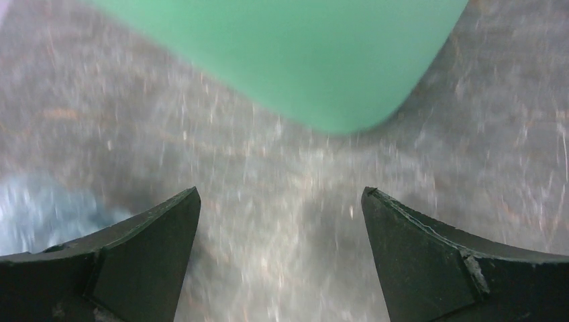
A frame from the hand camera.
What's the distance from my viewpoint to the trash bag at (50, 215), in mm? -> 199 mm.
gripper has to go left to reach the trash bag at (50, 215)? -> Yes.
